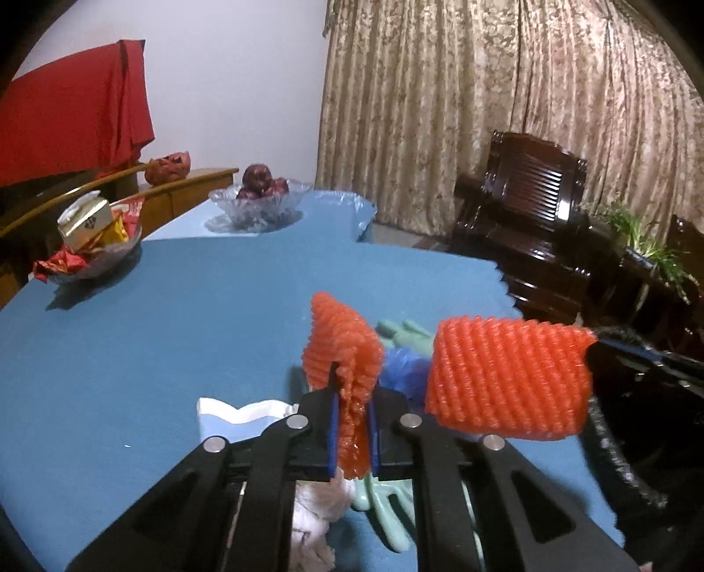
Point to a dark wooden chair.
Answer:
[528, 220]

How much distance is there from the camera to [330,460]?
0.067 meters

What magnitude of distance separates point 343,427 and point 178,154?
148.6 cm

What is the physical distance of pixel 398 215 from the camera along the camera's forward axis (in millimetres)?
2191

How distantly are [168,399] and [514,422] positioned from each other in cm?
28.8

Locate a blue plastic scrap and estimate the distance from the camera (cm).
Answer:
[403, 365], 19.5 cm

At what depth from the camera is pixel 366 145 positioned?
6.668 feet

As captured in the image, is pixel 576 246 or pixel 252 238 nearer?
pixel 252 238

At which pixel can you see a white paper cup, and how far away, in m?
(229, 418), 0.181 m

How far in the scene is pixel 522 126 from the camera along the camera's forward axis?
1.288m

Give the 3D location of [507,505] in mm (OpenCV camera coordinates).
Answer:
(35, 46, 40)

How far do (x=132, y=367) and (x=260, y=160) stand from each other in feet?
6.522

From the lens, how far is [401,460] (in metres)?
0.066

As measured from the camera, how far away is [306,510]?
12.1cm

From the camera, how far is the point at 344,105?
1947 millimetres

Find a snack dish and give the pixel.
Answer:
(93, 251)

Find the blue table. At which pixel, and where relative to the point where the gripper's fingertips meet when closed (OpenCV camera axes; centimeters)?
[198, 317], offset (-20.4, -1.1, 18.7)

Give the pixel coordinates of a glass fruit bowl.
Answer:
[255, 205]

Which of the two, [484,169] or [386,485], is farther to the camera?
[484,169]

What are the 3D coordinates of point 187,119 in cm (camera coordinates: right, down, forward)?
(-100.5, -110.1, 113.4)

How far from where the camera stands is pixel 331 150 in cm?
222.4

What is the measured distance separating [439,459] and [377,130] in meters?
2.362

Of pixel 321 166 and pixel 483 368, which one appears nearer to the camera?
pixel 483 368
